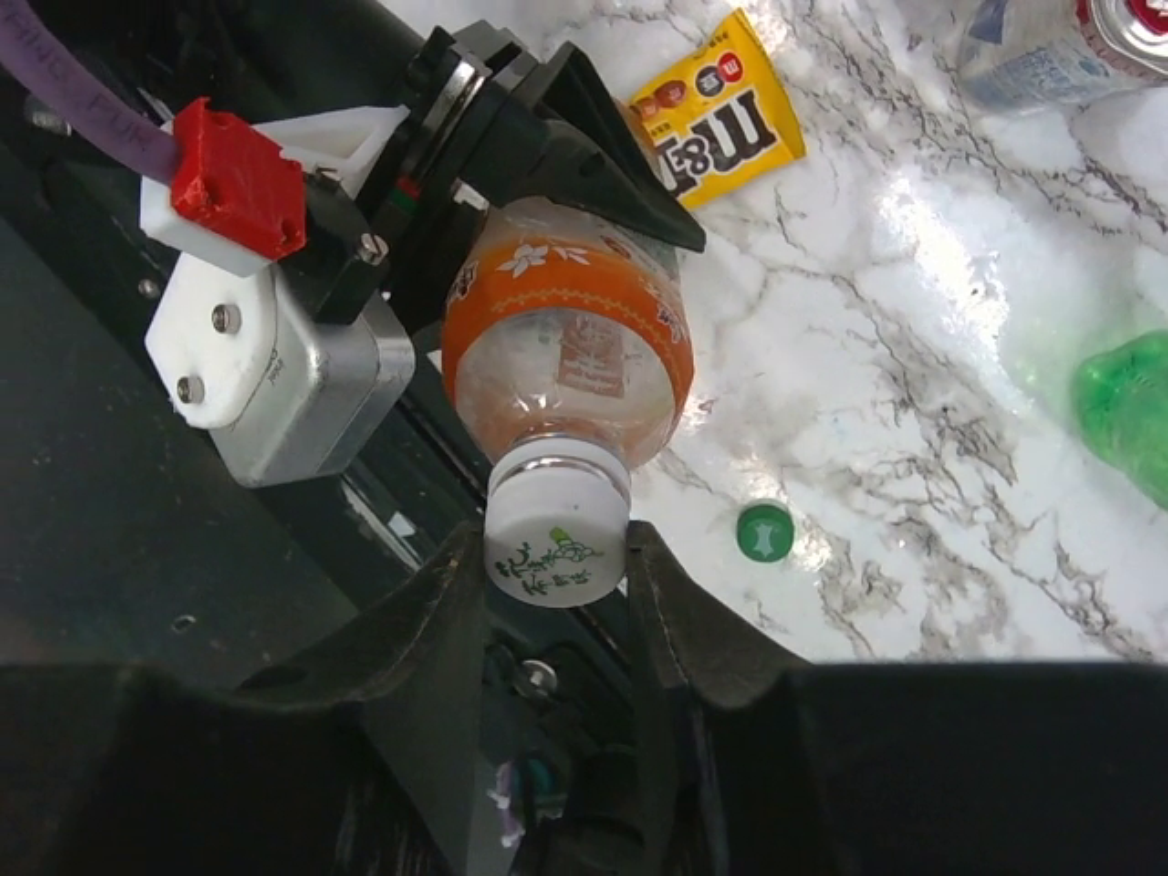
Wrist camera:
Were the photo printed and hung upside down on a wall, which of the white cap at [557, 497] or the yellow candy packet at [716, 114] would be seen nearer the ceiling?
the white cap
If the true camera distance of the green bottle at [1121, 384] were mistakenly recorded as the distance of the white cap at [557, 497], would the recorded value for the white cap at [557, 497] be too low or too high?
too high
If the image were rotated by 180 degrees, would the green bottle at [1121, 384] lie to the left or right of the yellow candy packet at [716, 114]?
left
Would the white cap at [557, 497] take up more of the picture if it were relocated to the green bottle at [1121, 384]'s position?
no
Suppose something hits the green bottle at [1121, 384] on the side opposite the yellow candy packet at [716, 114]. Does the green bottle at [1121, 384] move right or left in the image?
left
